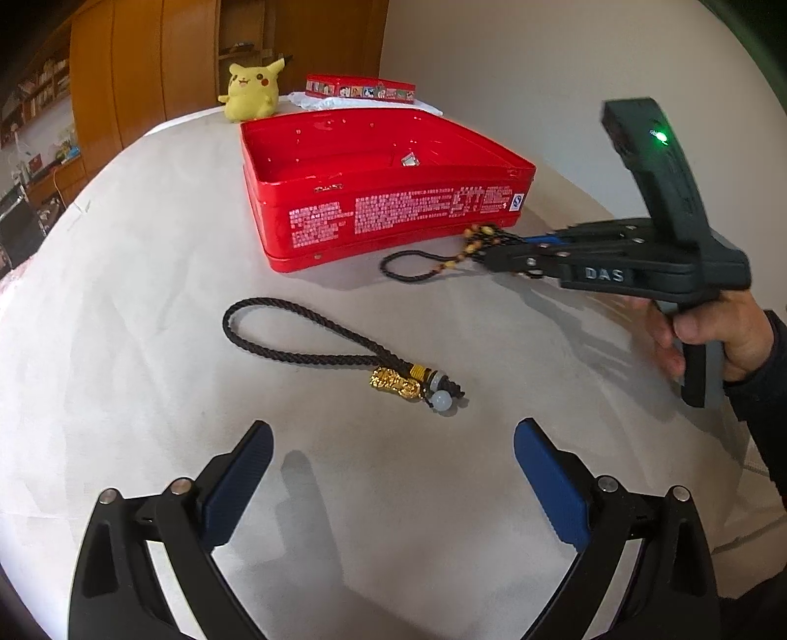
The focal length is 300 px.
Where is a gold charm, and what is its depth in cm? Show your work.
Pixel: (383, 378)
Endpoints: (371, 374), (420, 391)
Size in the image = √((420 - 371)² + (391 - 374)²) = 52 px
Actual size ≈ 2.6 cm
Depth = focal length · actual size / size in the image = 300 · 2.6 / 52 = 15.0 cm
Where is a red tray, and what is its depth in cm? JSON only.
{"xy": [337, 185], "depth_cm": 16.5}
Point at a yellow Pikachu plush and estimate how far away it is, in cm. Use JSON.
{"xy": [247, 103], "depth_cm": 45.6}
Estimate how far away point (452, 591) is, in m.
0.092
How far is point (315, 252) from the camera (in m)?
0.197
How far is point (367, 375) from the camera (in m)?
0.156
